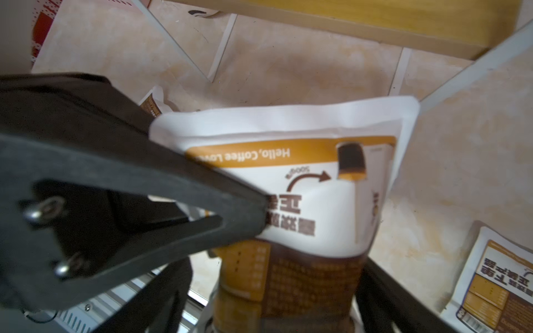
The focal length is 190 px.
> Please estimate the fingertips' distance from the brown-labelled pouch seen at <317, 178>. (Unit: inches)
~2.2 in
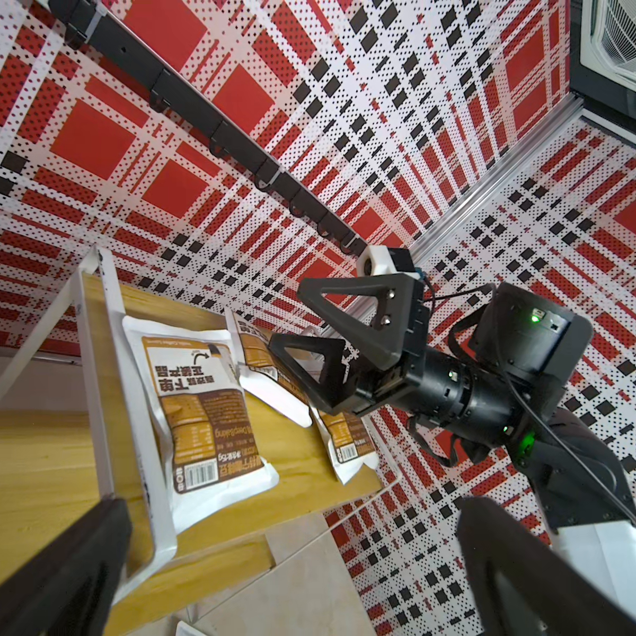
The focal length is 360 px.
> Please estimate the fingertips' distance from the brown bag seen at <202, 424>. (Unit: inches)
~5.2 in
